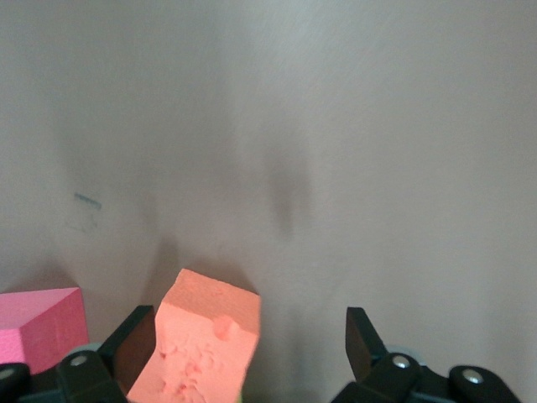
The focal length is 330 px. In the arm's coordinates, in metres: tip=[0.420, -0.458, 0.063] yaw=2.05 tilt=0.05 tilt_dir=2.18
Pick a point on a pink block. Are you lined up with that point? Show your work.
Pink block: pixel (42, 322)
Spot straight below the gripper: (252, 282)
Gap right in the picture ≈ -0.124 m
Gap up in the picture ≈ -0.007 m
Picture right, in the arm's axes = (cos(yaw), sin(yaw)) = (cos(2.05), sin(2.05)) = (-0.461, 0.887)
Picture up, in the arm's axes = (-sin(yaw), cos(yaw)) = (-0.887, -0.461)
Move = gap right · picture right + gap up · picture up = -0.124 · (-0.461, 0.887) + (-0.007) · (-0.887, -0.461) = (0.063, -0.107) m
Goal = tip + move = (0.420, -0.458) + (0.063, -0.107) = (0.483, -0.565) m
Length of the move = √(0.063² + (-0.107)²) = 0.124 m
Lined up (within 0.02 m)? 0.124 ≥ 0.02, so no
